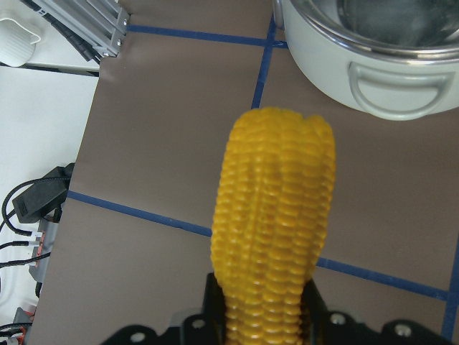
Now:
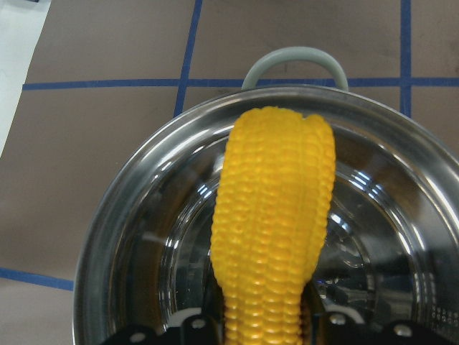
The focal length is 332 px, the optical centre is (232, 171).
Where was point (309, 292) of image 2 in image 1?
on the gripper
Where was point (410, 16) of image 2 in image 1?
out of view
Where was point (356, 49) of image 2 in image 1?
out of view
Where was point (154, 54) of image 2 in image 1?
out of view
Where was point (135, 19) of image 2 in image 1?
out of view
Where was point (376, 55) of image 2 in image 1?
out of view
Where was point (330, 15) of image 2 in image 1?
out of view
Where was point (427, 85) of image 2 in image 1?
out of view
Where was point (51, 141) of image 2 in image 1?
out of view
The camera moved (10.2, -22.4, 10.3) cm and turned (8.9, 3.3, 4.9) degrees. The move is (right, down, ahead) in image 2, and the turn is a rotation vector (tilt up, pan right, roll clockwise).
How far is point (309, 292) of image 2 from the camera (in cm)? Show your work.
Match in image 1: it moves with the camera, so can't triangulate
Estimated depth ≈ 13.5 cm
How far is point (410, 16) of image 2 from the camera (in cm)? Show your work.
Match in image 1: out of view, so can't triangulate
Estimated depth ≈ 34.6 cm
